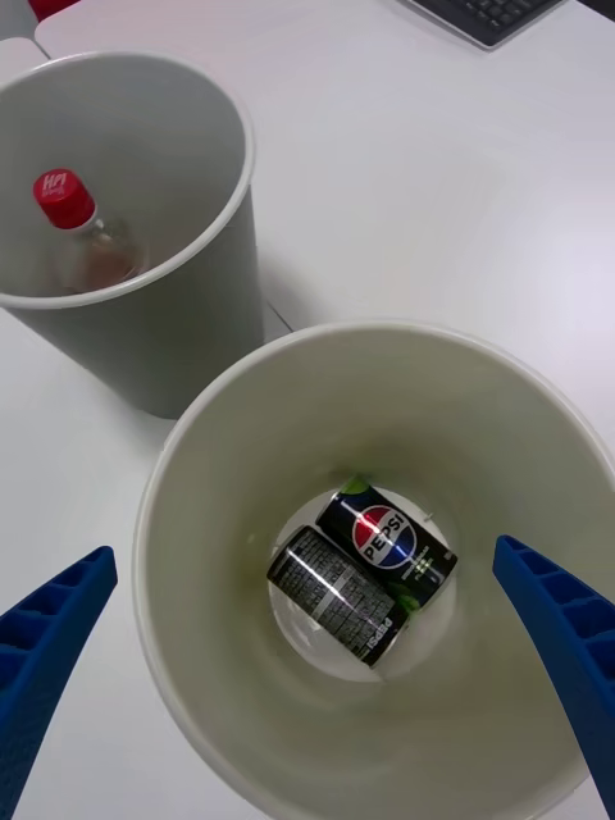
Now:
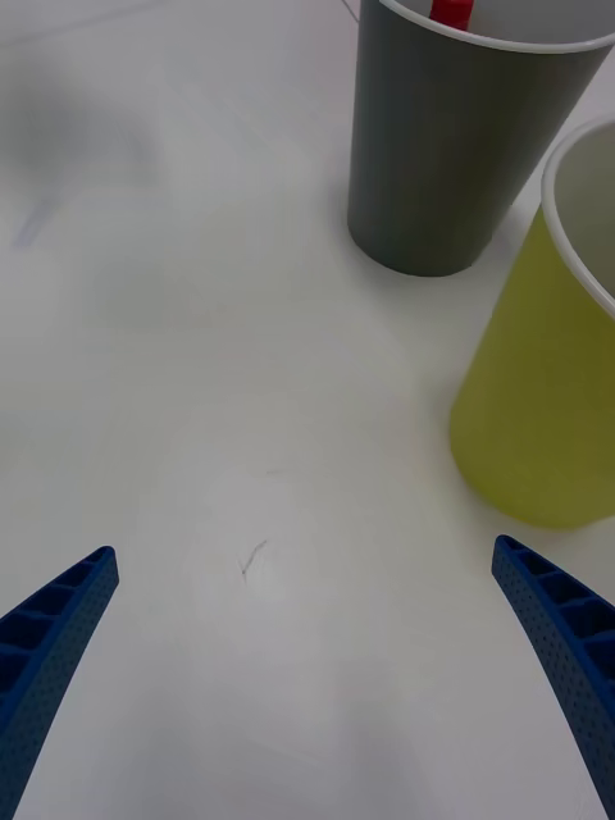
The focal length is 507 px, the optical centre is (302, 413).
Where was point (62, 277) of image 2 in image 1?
out of view
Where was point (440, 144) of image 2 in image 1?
[116, 356]
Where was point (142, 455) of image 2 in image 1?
out of view
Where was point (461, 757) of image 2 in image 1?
out of view
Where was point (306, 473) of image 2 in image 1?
[137, 717]
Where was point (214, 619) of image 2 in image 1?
out of view
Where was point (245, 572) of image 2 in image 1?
out of view
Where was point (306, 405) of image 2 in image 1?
[120, 634]
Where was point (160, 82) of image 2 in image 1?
out of view
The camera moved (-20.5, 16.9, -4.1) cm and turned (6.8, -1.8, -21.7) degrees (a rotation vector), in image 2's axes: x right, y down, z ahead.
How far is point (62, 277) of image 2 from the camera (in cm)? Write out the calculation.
Match in image 1: out of view, so can't triangulate
Depth ≈ 47.5 cm
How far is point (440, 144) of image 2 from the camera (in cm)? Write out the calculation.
Match in image 1: (116, 356)
Lens distortion: small
With the camera's turn undone = (116, 356) rotated by (-6.8, 1.8, 21.7) degrees = (158, 355)
Shift in x = 158 - 440 = -282 px
Pixels from centre = 158 - 302 = -144 px
Depth = (focal length * move right - pixels from centre * move ahead) / shift = (507 * (-20.5) - (-144) * (-4.1)) / (-282) = (-10393.5 - 590.4) / (-282) = -10983.9 / (-282) = 38.9 cm
